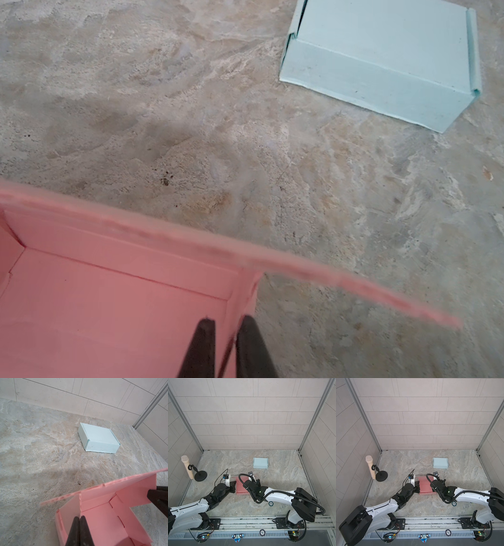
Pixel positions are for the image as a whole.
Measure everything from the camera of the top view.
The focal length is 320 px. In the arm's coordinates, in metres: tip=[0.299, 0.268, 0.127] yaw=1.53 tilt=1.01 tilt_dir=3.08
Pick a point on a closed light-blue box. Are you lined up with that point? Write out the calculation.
Closed light-blue box: at (382, 48)
Going straight down, the gripper lands at: (209, 349)
Gap right in the picture ≈ 0.140 m
Gap up in the picture ≈ 0.200 m
Picture right, in the arm's axes = (cos(yaw), sin(yaw)) = (cos(1.53), sin(1.53)) = (0.041, 0.999)
Picture up, in the arm's axes = (-sin(yaw), cos(yaw)) = (-0.999, 0.041)
Move = gap right * picture right + gap up * picture up = 0.140 * (0.041, 0.999) + 0.200 * (-0.999, 0.041) = (-0.194, 0.148) m
Goal = tip + move = (0.299, 0.268) + (-0.194, 0.148) = (0.105, 0.416) m
Length of the move = sqrt((-0.194)^2 + 0.148^2) = 0.244 m
Lined up (within 0.02 m)? 0.244 >= 0.02, so no
